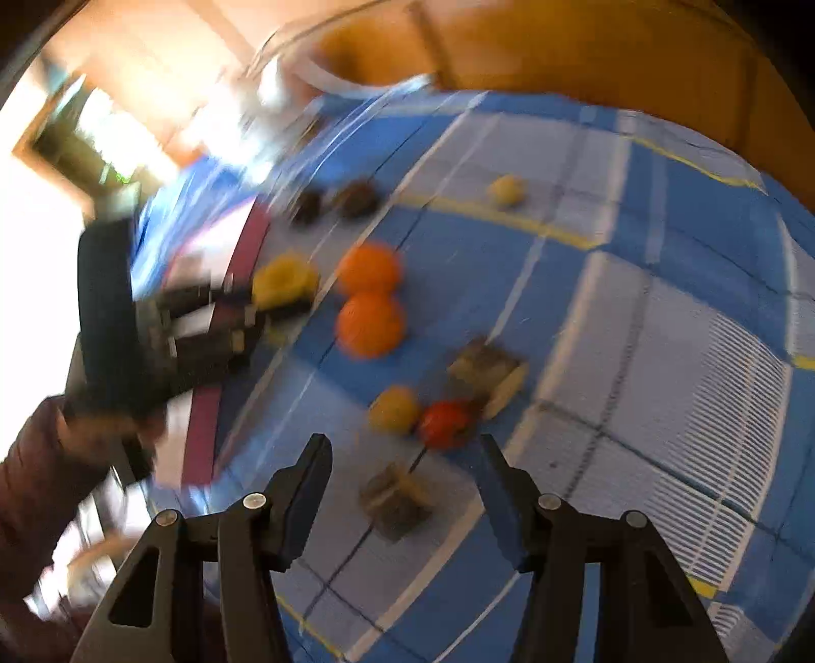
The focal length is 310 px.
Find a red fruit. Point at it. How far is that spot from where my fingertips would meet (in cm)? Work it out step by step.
Where the fingertips would meet: pixel (404, 442), depth ≈ 12.9 cm
Red fruit: pixel (445, 422), depth ≈ 14.9 cm
Forward = object depth - fingertip depth = 14.9 - 12.9 = 2.0 cm
Right of the fingertips ≈ 2.1 cm
Down from the fingertips ≈ -0.4 cm
Total distance = √(forward² + right² + down²) = √(2.0² + 2.1² + (-0.4)²) = 2.9 cm
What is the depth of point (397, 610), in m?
0.13
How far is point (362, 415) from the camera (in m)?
0.19
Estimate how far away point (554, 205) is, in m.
0.18
